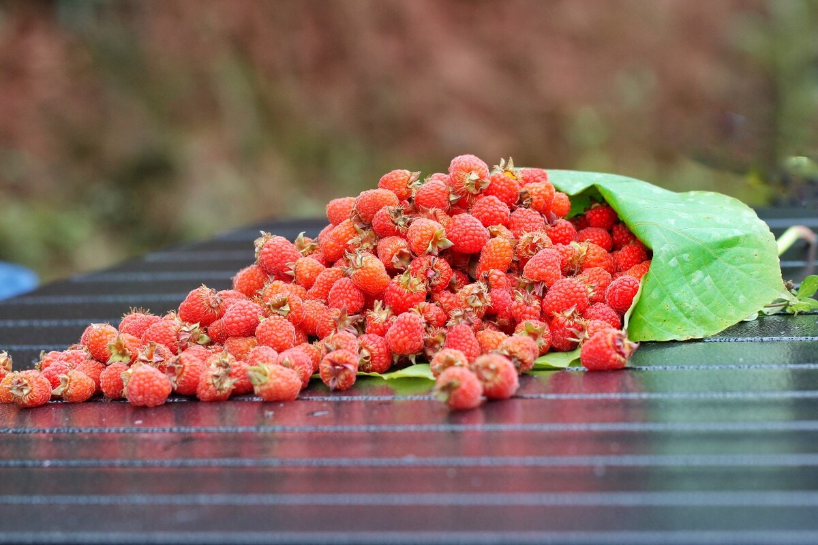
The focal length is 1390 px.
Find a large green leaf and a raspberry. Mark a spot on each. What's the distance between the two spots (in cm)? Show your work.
Large green leaf: pixel (688, 256), depth ≈ 48.4 cm
Raspberry: pixel (607, 351), depth ≈ 44.4 cm
Difference across the image ≈ 4.6 cm
Depth difference = 48.4 − 44.4 = 4.0 cm
Distance = √(difference across the image² + depth difference²) = √(4.6² + 4.0²) = 6.1 cm
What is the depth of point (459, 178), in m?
0.483
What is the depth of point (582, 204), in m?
0.526
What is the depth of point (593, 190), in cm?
52.3
